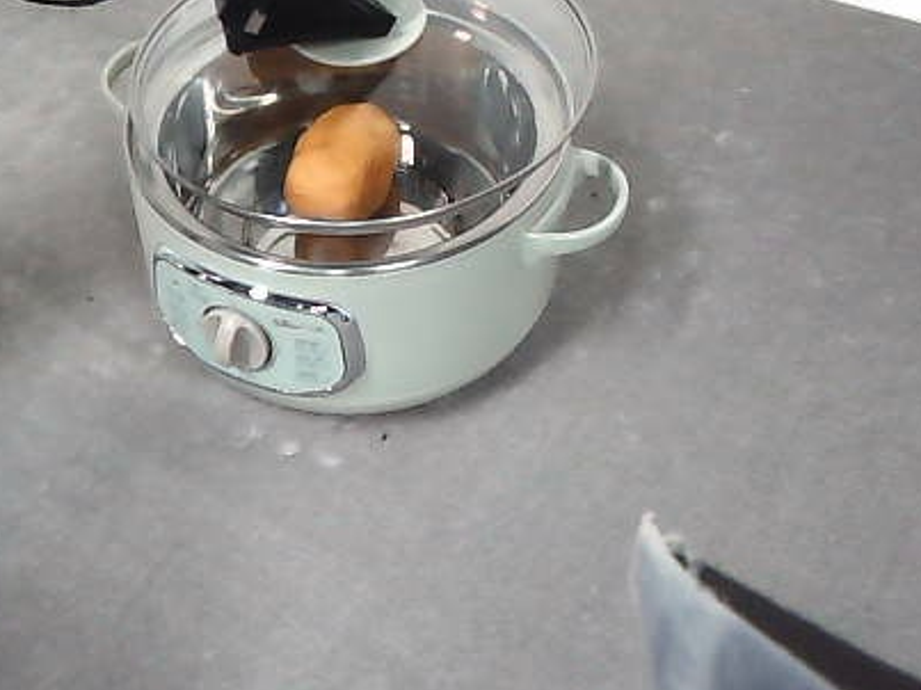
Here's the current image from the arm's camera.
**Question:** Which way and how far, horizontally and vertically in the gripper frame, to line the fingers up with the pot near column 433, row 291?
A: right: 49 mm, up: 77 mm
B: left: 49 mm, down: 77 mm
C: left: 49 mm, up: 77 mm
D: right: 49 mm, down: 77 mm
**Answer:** D

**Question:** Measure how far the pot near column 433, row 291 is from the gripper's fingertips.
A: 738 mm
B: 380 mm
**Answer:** B

